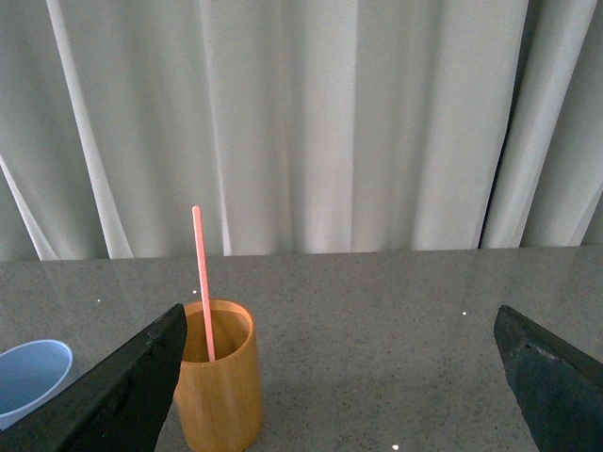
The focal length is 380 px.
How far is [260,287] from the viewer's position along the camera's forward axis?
580 mm

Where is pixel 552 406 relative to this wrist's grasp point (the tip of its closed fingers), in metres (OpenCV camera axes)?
(0.046, 0.015, -0.021)

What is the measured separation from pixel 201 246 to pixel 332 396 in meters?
0.220

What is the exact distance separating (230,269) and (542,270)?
20.14 inches

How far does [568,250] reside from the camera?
65.4 cm

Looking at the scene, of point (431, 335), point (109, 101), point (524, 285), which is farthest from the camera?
point (524, 285)

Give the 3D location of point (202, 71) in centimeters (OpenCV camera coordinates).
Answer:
(-14.4, -23.1, 53.7)

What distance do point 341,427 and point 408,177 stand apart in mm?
399

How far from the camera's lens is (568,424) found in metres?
0.076

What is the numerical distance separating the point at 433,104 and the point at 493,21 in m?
0.122

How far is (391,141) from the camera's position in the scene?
0.575 meters

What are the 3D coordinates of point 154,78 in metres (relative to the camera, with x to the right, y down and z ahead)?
(-0.216, -0.223, 0.544)

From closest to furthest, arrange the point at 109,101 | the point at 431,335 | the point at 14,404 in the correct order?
the point at 14,404 < the point at 431,335 < the point at 109,101

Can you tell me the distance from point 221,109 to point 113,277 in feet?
1.070

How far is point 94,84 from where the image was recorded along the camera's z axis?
1.644ft

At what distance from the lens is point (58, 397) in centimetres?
6.6

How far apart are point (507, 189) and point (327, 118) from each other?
32.1 cm

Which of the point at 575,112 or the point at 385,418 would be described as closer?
the point at 385,418

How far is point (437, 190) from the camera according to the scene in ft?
2.013

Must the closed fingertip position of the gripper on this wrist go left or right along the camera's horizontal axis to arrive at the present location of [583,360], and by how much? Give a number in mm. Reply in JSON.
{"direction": "right", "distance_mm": 50}

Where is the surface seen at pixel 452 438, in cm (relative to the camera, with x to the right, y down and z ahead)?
(14.9, 20.5, 36.7)

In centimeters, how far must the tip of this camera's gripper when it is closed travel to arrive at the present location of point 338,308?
44.6

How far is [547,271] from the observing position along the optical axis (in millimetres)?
604

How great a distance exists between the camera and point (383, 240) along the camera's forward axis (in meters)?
0.668

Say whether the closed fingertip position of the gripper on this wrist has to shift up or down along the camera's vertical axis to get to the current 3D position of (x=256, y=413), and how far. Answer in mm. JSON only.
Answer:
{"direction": "down", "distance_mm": 153}

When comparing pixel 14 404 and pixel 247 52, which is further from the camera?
pixel 247 52

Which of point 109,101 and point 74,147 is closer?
point 109,101
